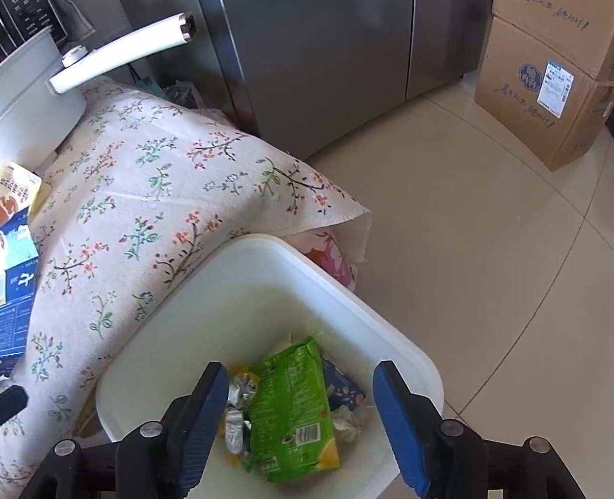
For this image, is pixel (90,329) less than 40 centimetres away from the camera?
Yes.
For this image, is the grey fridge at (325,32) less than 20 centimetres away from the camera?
No.
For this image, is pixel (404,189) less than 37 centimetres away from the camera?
No.
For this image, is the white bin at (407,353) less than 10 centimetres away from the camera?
No.
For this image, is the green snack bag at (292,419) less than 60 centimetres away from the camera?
Yes.
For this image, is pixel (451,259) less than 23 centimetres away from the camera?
No.
